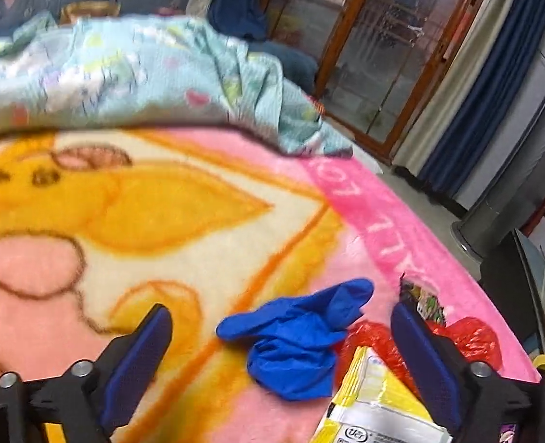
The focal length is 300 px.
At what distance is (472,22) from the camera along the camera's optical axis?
133.4 centimetres

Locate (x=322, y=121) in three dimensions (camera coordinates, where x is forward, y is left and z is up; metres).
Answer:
(0.441, -0.078, 0.157)

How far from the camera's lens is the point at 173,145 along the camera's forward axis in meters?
0.300

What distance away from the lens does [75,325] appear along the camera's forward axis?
13.1cm

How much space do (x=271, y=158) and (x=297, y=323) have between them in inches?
9.46

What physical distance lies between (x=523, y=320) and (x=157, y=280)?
1.089 metres

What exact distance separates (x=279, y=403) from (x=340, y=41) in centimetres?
251.0

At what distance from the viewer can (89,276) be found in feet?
0.518

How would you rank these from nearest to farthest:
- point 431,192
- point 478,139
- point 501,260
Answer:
point 501,260, point 478,139, point 431,192

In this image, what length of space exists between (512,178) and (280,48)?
175.9cm

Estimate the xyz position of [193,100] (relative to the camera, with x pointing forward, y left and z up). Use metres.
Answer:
(0.324, 0.094, 0.144)

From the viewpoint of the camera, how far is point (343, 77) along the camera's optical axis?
2.263m

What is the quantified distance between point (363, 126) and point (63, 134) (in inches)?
95.49

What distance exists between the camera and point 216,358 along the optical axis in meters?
0.151

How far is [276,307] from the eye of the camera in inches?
6.20

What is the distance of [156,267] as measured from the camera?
18.2 centimetres

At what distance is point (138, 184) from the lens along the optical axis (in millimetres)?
236

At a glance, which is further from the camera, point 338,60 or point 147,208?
point 338,60

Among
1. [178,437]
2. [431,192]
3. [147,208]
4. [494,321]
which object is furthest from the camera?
[431,192]

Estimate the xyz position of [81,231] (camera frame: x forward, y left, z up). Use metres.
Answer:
(0.179, 0.135, -0.006)

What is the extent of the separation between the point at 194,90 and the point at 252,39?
6.225 feet

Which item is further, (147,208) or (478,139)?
(478,139)

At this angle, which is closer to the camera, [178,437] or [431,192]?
[178,437]
